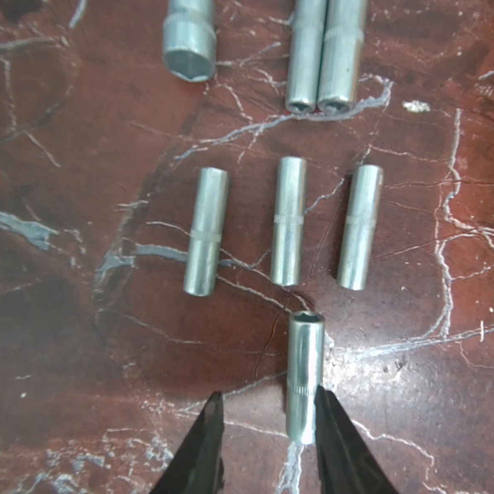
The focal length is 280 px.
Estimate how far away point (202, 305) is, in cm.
11.7
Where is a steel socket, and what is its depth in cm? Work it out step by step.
Position in the image: (344, 38)
Endpoints: (323, 54), (360, 58)
Size in pixels = √((360 − 323)² + (58 − 54)²) = 37 px
Real size ≈ 1.4 cm
Depth = focal length × real size / size in pixels = 280 × 1.4 / 37 = 10.6 cm
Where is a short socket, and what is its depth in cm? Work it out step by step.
Position in the image: (306, 323)
Endpoints: (287, 377), (322, 378)
Size in pixels = √((322 − 287)² + (378 − 377)²) = 35 px
Real size ≈ 1.4 cm
Depth = focal length × real size / size in pixels = 280 × 1.4 / 35 = 11.2 cm
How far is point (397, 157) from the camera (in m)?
0.117
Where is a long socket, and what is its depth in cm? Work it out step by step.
Position in the image: (212, 184)
Endpoints: (197, 295), (215, 168)
Size in pixels = √((215 − 197)² + (295 − 168)²) = 128 px
Real size ≈ 4.5 cm
Depth = focal length × real size / size in pixels = 280 × 4.5 / 128 = 9.8 cm
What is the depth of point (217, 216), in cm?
10.5
